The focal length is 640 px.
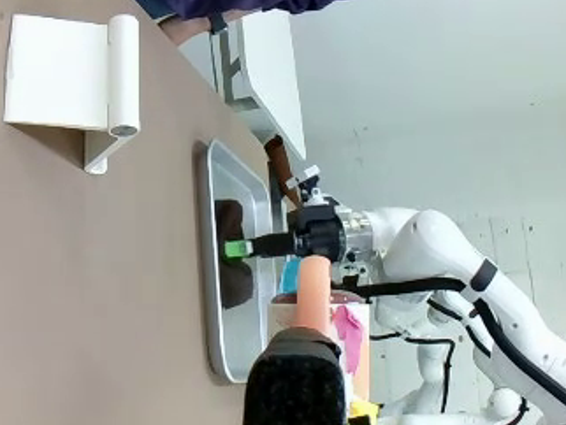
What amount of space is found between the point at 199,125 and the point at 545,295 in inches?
117.36

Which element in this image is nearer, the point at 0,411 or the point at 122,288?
the point at 0,411

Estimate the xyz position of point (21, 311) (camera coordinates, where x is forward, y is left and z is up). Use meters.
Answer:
(0.455, 0.199, -0.074)

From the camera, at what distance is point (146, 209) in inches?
27.88

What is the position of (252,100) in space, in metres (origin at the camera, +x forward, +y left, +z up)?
(1.532, 0.073, 0.272)

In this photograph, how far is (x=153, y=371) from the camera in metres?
0.65

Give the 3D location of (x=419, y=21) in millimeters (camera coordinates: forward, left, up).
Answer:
(2886, -647, 904)

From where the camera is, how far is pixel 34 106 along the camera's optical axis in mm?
494

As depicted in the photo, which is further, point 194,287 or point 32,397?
point 194,287

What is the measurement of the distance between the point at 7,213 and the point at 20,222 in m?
0.02

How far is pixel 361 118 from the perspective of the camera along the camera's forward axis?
3702 mm

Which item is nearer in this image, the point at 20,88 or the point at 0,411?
the point at 0,411

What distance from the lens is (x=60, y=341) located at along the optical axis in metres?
0.50

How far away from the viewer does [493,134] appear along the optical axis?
11.919 feet

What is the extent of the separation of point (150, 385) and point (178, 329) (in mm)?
101

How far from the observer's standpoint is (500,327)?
86.3 cm

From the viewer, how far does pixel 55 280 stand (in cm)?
50.8

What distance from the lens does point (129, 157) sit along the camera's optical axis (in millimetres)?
686

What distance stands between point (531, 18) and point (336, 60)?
3.303 feet

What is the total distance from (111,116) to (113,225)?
143 mm

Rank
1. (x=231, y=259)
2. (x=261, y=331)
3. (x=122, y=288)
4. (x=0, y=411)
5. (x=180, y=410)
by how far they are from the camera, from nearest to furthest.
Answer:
1. (x=0, y=411)
2. (x=122, y=288)
3. (x=180, y=410)
4. (x=231, y=259)
5. (x=261, y=331)

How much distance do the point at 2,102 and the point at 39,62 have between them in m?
0.06

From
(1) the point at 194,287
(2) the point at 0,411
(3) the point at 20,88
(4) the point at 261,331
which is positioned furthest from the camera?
(4) the point at 261,331
